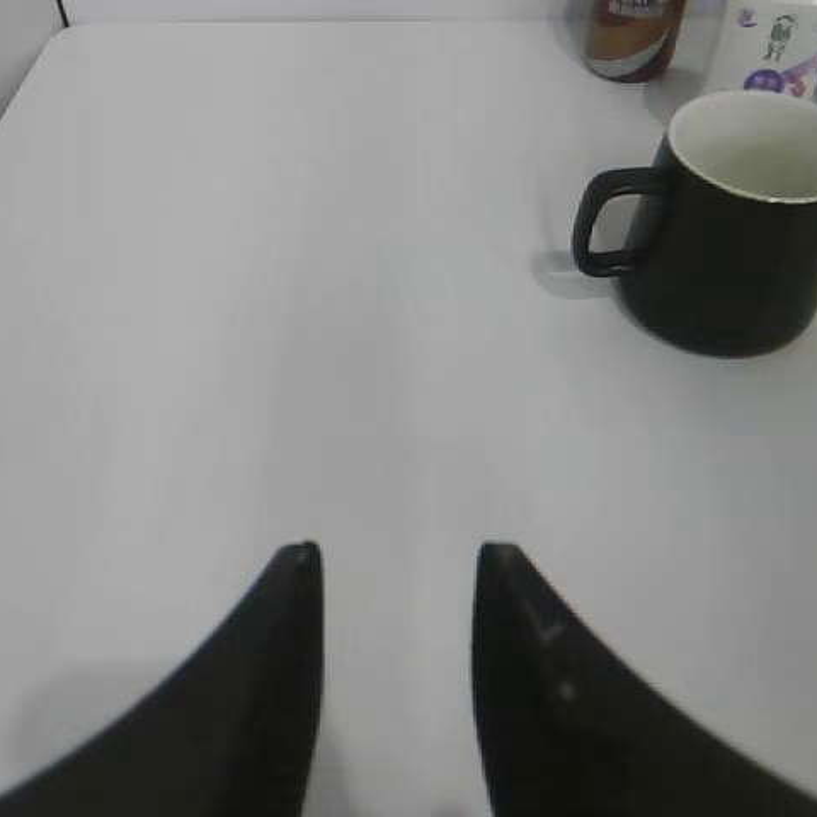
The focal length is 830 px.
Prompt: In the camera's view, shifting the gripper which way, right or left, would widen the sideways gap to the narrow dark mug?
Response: left

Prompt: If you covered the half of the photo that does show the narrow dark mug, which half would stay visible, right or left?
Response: left

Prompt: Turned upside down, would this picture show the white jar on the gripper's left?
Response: yes

